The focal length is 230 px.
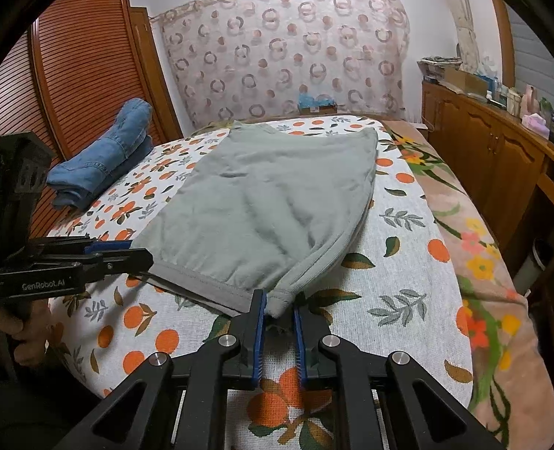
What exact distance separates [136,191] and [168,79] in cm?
227.9

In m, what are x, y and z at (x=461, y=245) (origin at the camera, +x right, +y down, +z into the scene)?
(0.455, 0.041, 0.443)

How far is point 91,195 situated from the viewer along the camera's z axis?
329 millimetres

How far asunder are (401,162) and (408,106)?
2.002 m

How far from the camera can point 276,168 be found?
0.761ft

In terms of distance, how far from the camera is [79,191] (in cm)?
30.4

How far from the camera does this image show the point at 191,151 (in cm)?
37.7

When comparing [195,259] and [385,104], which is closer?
[195,259]

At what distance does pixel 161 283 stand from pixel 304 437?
0.142 metres

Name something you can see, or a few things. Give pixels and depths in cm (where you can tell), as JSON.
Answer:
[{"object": "wooden cabinet", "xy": [483, 162]}, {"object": "patterned headboard", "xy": [280, 55], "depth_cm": 161.8}]

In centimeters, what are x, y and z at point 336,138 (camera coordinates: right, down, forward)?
(7.5, -11.1, 27.9)

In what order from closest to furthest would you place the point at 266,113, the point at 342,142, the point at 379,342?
the point at 379,342 → the point at 342,142 → the point at 266,113

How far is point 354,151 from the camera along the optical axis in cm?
24.6

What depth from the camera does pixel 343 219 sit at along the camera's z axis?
6.40 inches

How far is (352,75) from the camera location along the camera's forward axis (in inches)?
63.40

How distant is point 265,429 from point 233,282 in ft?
0.294

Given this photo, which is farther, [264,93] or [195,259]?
[264,93]

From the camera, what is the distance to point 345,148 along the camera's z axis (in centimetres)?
25.3
